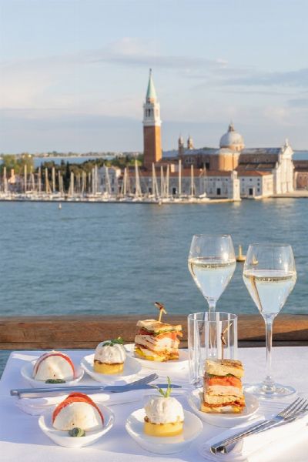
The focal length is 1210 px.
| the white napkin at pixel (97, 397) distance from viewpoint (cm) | 170 |
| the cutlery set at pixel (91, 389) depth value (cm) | 174 |
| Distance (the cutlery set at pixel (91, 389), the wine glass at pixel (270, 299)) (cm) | 29 |
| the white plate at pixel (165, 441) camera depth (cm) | 154 |
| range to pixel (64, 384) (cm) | 176 |
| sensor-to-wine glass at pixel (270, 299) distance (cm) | 174 |
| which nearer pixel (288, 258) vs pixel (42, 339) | pixel (288, 258) |
